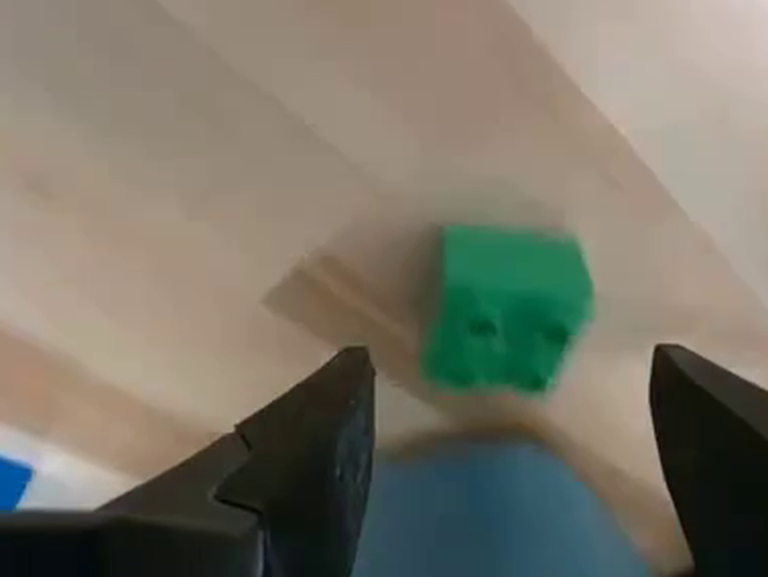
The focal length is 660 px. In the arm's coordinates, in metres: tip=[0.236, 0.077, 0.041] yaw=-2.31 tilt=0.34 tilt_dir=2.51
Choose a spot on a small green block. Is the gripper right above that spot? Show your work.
Small green block: pixel (506, 309)
Going straight down, the gripper lands at: (492, 274)
Offset right in the picture ≈ 0.003 m
Offset up in the picture ≈ -0.007 m
Picture right, in the arm's axes = (cos(yaw), sin(yaw)) = (cos(-2.31), sin(-2.31)) = (-0.674, -0.739)
Picture up, in the arm's axes = (-sin(yaw), cos(yaw)) = (0.739, -0.674)
Move = offset right · picture right + offset up · picture up = 0.003 · (-0.674, -0.739) + (-0.007) · (0.739, -0.674) = (-0.007, 0.003) m
New position = tip + move = (0.236, 0.077) + (-0.007, 0.003) = (0.229, 0.080) m
Length of the move = √((-0.007)² + 0.003²) = 0.008 m
Lined up (within 0.02 m)? 0.008 < 0.02, so yes
